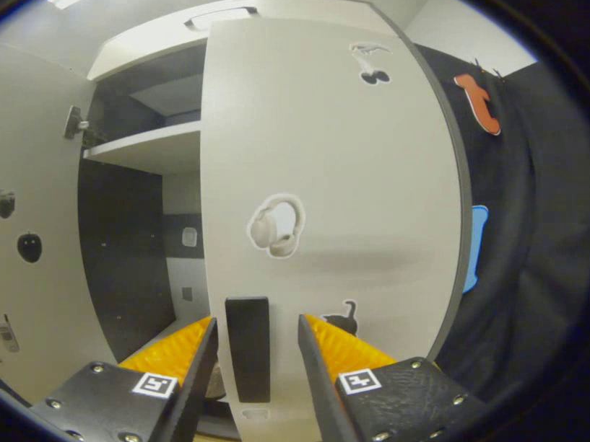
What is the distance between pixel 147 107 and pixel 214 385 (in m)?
0.635

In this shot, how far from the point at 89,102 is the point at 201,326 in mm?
410

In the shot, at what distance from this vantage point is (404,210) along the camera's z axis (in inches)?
7.57

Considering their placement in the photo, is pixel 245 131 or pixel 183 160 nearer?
pixel 245 131

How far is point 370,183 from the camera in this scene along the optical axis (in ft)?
0.621

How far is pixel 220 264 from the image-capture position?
18.5cm

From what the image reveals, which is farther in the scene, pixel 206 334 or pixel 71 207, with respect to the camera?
pixel 71 207

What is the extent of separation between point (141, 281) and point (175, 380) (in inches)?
17.31

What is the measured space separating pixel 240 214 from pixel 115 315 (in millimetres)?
350

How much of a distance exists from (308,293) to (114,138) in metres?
0.430

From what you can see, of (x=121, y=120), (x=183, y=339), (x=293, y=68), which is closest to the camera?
(x=183, y=339)

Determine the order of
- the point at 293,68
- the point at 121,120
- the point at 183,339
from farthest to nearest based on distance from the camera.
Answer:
the point at 121,120 → the point at 293,68 → the point at 183,339

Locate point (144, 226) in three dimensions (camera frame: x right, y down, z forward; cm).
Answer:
(-32.2, 1.2, 42.6)

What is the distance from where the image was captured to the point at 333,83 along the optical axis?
0.184m

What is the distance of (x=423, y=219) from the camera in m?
0.194

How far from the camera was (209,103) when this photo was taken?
0.590ft

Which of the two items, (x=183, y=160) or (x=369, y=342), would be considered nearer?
(x=369, y=342)

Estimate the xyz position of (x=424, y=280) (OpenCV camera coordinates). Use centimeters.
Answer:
(13.1, 6.4, 19.8)

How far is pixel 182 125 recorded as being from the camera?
9.72 inches

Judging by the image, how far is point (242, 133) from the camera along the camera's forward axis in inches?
7.18

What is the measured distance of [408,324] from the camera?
0.200 m

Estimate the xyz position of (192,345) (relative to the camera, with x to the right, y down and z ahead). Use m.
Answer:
(-0.050, 0.074, 0.096)

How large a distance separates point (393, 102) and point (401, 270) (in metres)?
0.181
